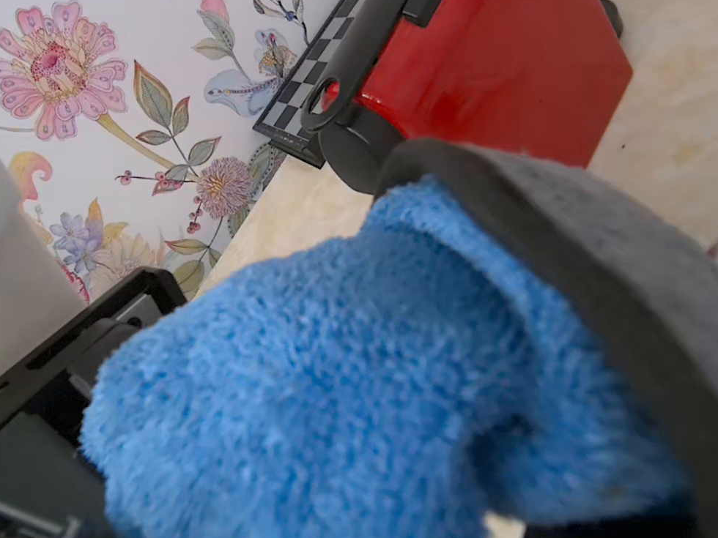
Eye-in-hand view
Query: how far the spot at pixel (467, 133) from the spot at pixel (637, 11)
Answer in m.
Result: ~0.245m.
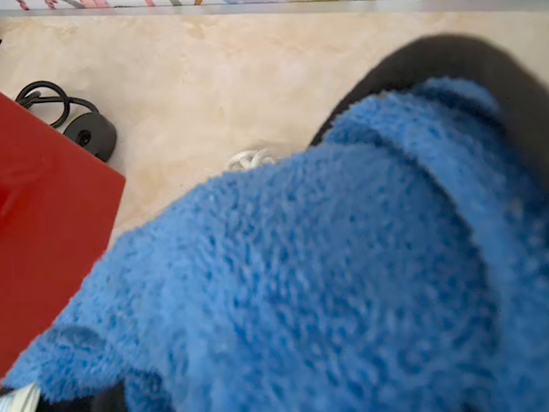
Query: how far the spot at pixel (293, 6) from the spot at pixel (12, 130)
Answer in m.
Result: ~0.309m.
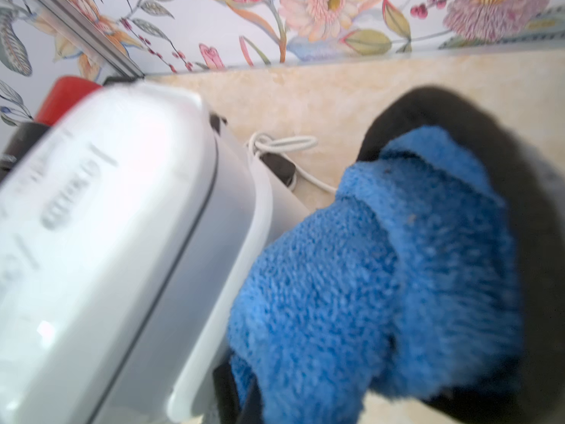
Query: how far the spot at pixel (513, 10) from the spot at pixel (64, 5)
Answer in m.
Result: ~0.746m.
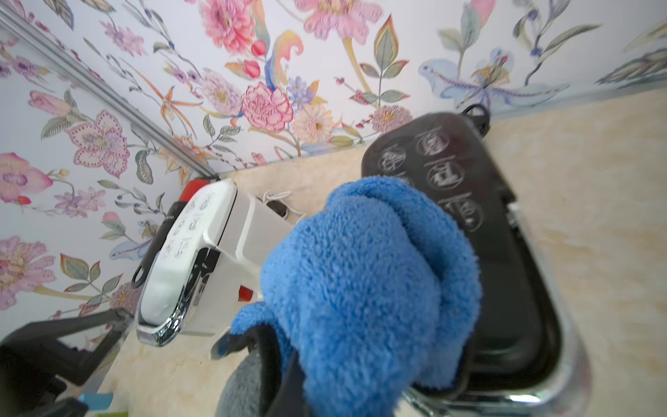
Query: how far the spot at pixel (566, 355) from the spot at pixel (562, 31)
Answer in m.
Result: ~0.445m.
